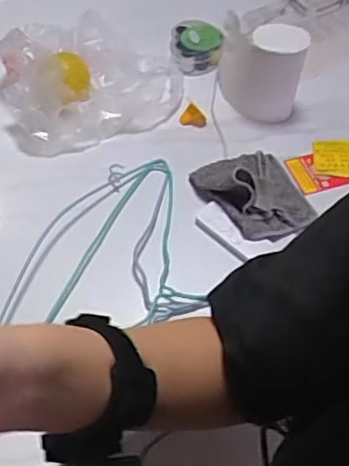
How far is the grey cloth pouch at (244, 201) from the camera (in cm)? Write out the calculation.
Endpoints: (223, 159), (280, 238)
Real size ≈ 13.5 cm
Size in the image = sqrt((280 - 223)^2 + (238 - 159)^2) = 97 px
Focal length ≈ 600 px
Depth = focal length * real size / size in the image = 600 * 13.5 / 97 = 83.5 cm
